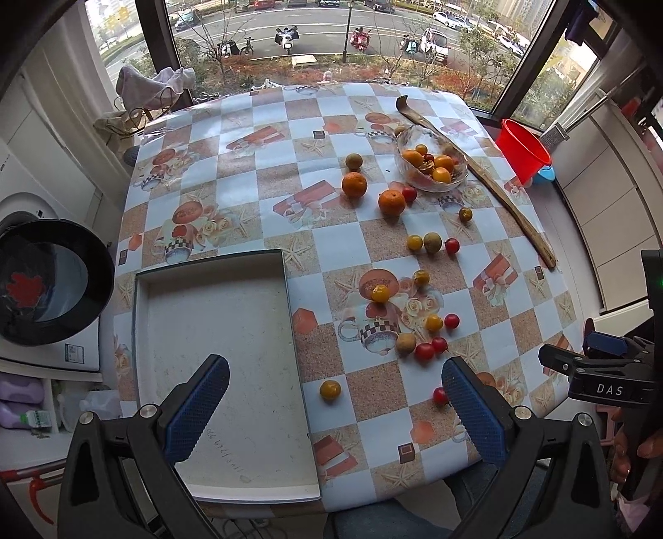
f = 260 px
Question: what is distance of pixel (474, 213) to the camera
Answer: 37.7 cm

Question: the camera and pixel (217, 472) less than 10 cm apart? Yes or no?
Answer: no

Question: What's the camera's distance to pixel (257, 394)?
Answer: 26.6 cm

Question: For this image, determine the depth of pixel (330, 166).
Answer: 37.9 cm

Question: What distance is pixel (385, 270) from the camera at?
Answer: 33.2 cm

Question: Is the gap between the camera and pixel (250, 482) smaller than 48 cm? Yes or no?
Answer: yes

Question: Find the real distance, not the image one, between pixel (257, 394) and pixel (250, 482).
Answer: 11.9 cm

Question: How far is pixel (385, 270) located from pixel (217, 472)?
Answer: 34.3 cm

